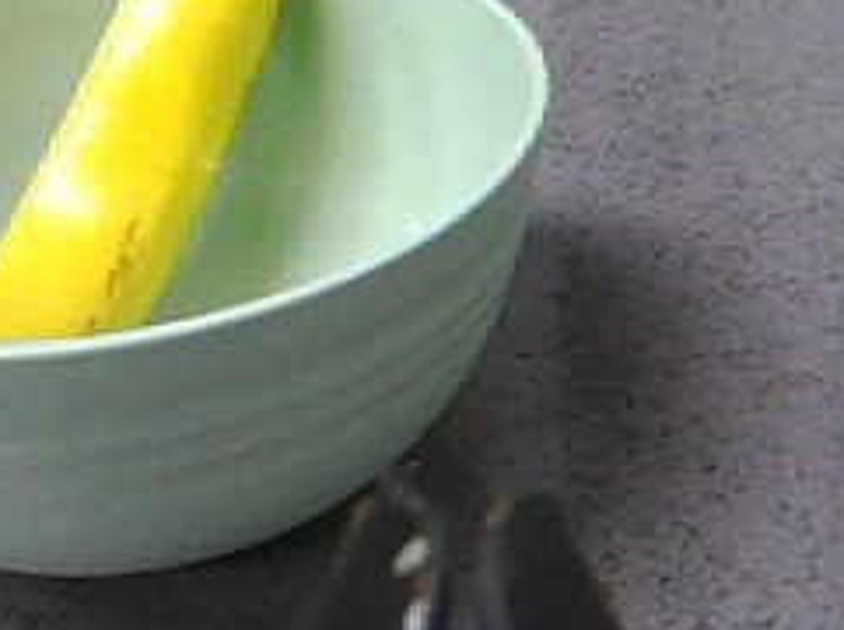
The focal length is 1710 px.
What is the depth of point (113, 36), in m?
0.434
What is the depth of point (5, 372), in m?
0.293
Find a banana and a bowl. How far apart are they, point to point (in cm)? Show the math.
Banana: pixel (134, 120), depth ≈ 42.2 cm
Bowl: pixel (113, 362), depth ≈ 29.4 cm
Gap in the image plane ≈ 4.8 cm
Depth gap = 42.2 - 29.4 = 12.8 cm
Total distance = √(gap in the image plane² + depth gap²) = √(4.8² + 12.8²) = 13.7 cm
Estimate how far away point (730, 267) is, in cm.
48.2
